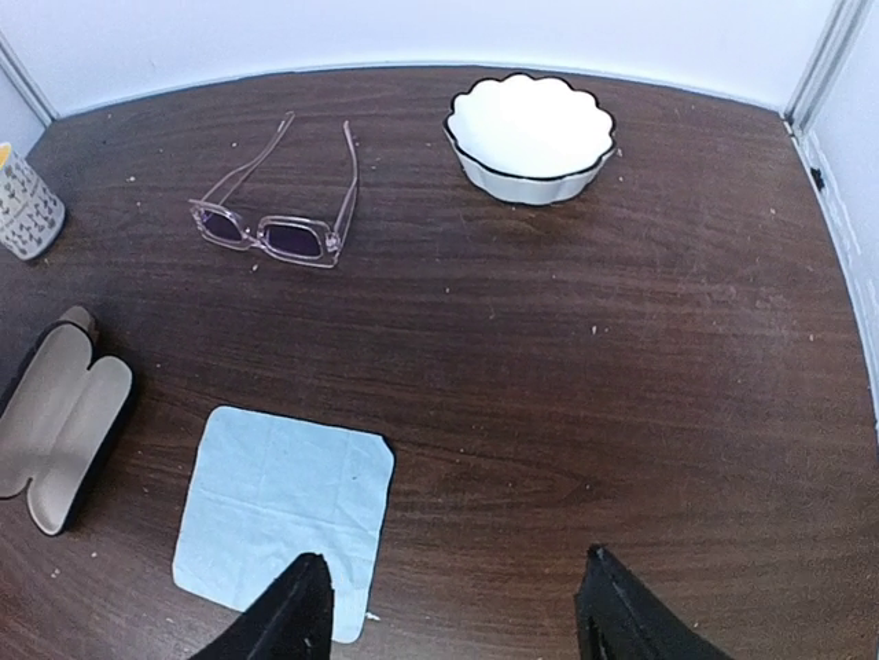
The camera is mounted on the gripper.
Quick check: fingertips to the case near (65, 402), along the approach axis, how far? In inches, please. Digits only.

6.9

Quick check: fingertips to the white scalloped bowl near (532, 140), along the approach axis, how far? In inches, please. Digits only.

14.1

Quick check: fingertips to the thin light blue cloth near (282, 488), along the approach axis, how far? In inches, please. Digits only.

5.8

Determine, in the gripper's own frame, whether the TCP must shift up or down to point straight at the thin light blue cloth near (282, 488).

down

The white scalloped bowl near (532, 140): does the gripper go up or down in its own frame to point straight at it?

up

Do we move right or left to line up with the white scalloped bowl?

right

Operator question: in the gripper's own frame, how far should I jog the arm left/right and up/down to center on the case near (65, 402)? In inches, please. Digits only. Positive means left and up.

12.3, -3.3

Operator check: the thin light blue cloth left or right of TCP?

left

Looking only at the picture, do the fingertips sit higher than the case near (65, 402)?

no

